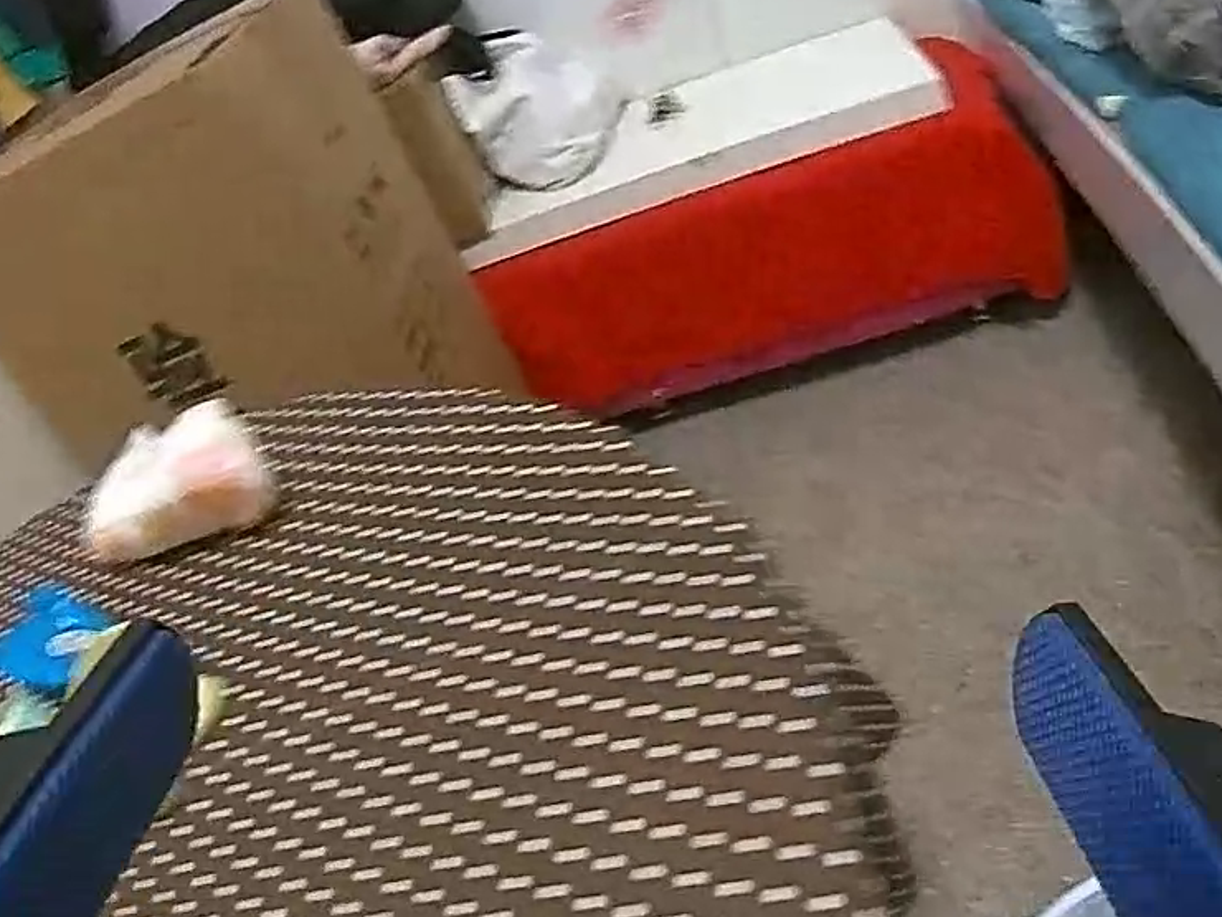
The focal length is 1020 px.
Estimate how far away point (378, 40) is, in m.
1.267
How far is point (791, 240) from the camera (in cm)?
132.1
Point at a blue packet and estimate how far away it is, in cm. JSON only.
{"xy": [35, 653], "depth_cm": 37.8}
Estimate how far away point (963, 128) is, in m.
1.229
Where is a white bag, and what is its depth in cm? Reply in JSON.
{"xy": [539, 123], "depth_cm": 138.5}
